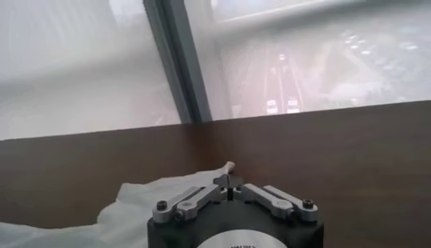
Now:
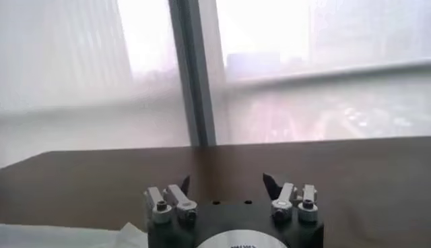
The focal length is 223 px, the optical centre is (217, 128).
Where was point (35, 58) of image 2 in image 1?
out of view
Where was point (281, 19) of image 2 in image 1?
out of view
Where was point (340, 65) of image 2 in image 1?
out of view
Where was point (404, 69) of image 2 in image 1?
out of view
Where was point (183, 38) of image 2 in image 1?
out of view
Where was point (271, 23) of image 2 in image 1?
out of view
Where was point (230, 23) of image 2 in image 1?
out of view
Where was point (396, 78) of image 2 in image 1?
out of view
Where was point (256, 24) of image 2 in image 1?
out of view
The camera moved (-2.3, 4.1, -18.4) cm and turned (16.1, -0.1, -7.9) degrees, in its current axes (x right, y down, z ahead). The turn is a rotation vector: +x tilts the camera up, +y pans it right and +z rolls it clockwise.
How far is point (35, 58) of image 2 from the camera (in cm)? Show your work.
Same point in image 1: out of view, so can't triangulate
Estimated depth ≈ 91.3 cm
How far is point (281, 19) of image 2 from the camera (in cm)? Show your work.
Same point in image 1: out of view, so can't triangulate
Estimated depth ≈ 72.0 cm
